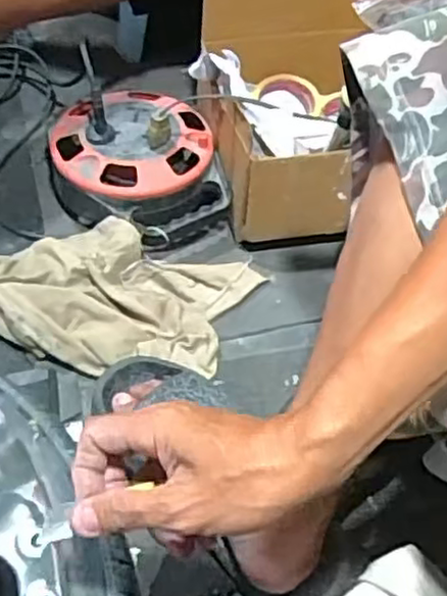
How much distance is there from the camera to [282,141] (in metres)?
0.802

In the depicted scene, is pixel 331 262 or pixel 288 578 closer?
pixel 288 578

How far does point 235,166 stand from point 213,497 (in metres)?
0.522

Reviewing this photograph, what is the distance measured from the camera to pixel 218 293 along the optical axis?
0.832 meters

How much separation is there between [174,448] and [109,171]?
52.2 centimetres

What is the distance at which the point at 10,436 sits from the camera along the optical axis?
508mm

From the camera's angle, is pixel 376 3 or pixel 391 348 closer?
pixel 391 348

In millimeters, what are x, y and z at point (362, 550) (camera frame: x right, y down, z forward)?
(125, 226, 666)

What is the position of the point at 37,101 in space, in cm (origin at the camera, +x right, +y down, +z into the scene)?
(-28.9, -30.5, 106.3)

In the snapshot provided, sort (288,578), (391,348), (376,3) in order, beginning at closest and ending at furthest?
1. (391,348)
2. (288,578)
3. (376,3)

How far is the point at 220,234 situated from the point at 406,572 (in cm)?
48.2

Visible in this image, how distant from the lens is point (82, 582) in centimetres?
46.8

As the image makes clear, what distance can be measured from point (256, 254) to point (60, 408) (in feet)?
1.019

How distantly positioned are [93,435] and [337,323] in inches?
8.60

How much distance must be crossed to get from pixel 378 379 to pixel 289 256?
1.726ft

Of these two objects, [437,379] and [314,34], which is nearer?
[437,379]

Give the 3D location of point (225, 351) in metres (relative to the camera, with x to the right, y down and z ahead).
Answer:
(0.001, 0.058, 0.789)

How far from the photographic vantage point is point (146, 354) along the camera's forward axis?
74.5 centimetres

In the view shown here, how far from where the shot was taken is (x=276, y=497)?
1.224 ft

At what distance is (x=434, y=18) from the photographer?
0.495 metres

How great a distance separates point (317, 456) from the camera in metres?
0.373

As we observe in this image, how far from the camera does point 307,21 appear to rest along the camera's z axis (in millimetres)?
961

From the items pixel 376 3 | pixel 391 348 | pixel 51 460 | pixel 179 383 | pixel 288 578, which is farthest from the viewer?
pixel 376 3
